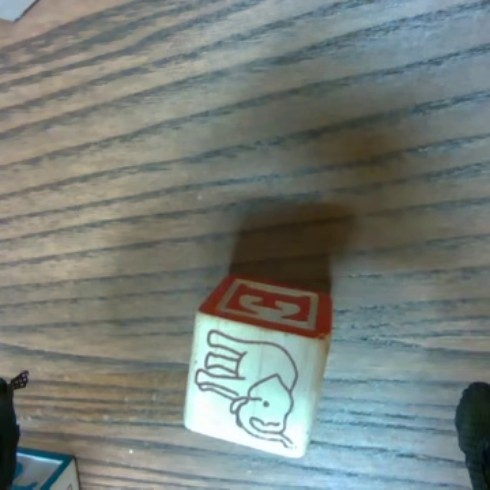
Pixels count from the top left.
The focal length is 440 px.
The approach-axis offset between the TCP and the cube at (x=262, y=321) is 0.9 cm.
